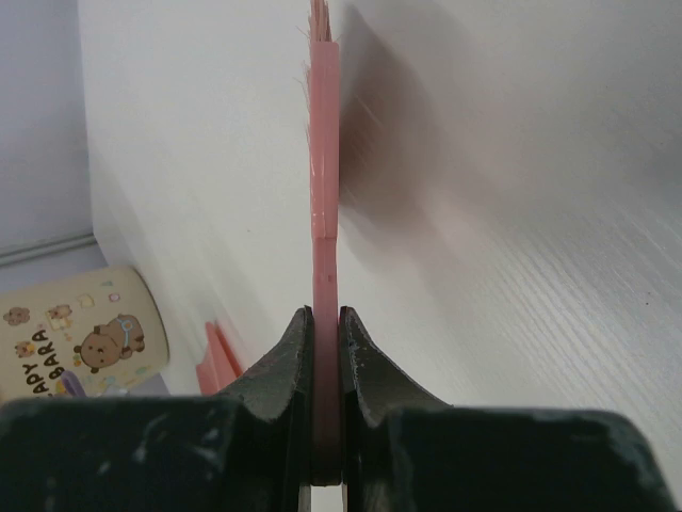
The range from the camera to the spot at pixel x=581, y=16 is 13.7cm.
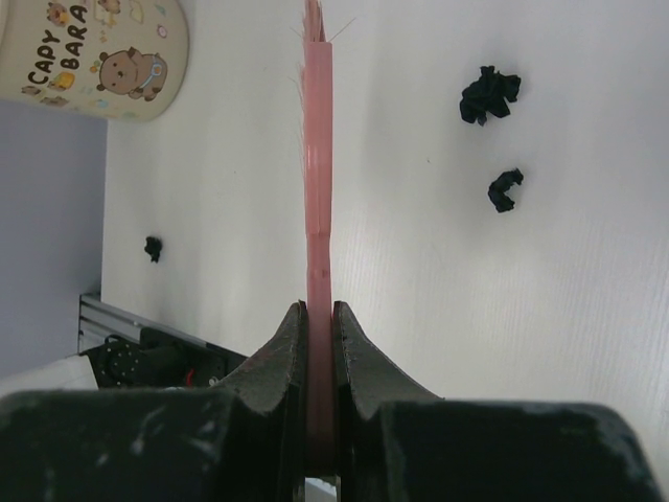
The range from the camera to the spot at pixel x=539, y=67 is 35.7cm.
